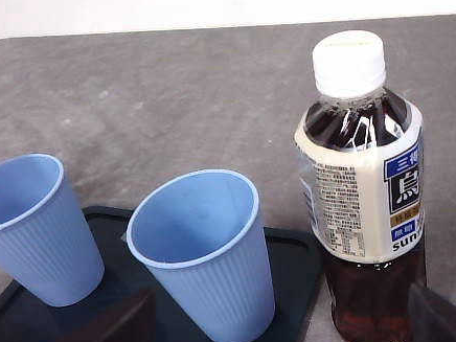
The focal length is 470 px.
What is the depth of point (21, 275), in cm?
34.6
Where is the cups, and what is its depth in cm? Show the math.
Pixel: (27, 226)
Edge pixels: (3, 269), (70, 186)
Size in the image = √((70 − 3)² + (269 − 186)²) = 107 px
Real size ≈ 7.5 cm
Depth = focal length × real size / size in the image = 470 × 7.5 / 107 = 32.9 cm
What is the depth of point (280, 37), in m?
0.688
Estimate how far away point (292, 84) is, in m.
0.587
